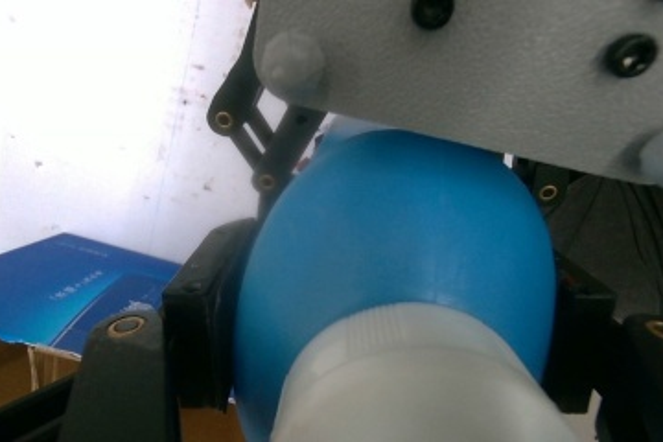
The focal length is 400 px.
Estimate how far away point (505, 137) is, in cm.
6.5
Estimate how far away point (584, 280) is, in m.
0.08
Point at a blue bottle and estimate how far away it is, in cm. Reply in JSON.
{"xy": [406, 223], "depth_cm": 7.1}
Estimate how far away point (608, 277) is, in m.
0.44
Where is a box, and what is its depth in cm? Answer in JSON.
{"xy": [23, 302], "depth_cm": 25.3}
